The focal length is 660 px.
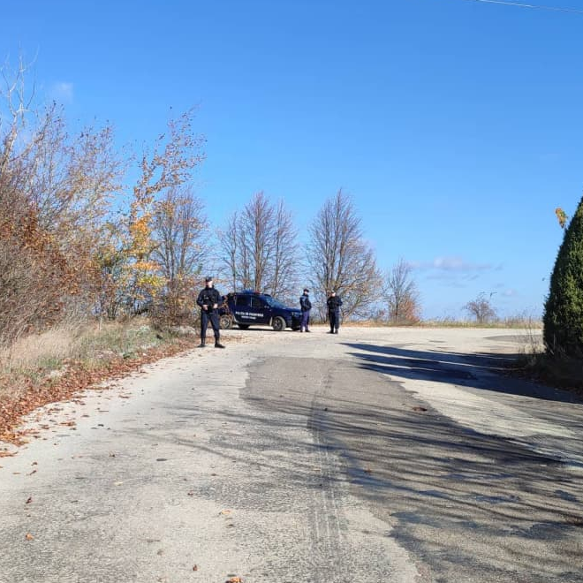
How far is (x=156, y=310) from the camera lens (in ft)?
70.2

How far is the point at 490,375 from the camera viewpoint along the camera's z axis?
593 inches

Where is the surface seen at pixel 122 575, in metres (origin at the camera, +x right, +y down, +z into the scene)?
(-0.94, 1.59, 3.67)

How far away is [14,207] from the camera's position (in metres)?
12.9

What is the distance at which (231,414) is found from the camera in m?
8.68

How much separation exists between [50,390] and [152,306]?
435 inches

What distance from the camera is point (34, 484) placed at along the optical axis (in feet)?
18.1

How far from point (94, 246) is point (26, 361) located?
775 cm

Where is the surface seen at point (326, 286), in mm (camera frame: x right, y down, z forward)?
(2665, -368, 50051)

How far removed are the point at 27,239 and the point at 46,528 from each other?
32.5 feet

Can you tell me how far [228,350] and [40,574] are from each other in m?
15.4

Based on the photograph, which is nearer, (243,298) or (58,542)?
(58,542)

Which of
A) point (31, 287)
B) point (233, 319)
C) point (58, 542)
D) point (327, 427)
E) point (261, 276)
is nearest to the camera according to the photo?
point (58, 542)

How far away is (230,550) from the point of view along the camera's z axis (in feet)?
13.3

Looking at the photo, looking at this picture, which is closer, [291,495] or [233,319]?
[291,495]

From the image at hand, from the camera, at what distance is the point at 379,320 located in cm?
4842

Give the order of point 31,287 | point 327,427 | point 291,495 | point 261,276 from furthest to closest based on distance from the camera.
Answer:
point 261,276, point 31,287, point 327,427, point 291,495

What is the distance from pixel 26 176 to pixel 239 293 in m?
18.6

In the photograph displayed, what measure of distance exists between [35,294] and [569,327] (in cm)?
1116

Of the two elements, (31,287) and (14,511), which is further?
(31,287)

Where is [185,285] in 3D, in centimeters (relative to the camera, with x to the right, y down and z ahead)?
(-357, -19, 2220)

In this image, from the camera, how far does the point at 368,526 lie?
177 inches

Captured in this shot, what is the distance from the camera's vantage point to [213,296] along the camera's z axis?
1924cm
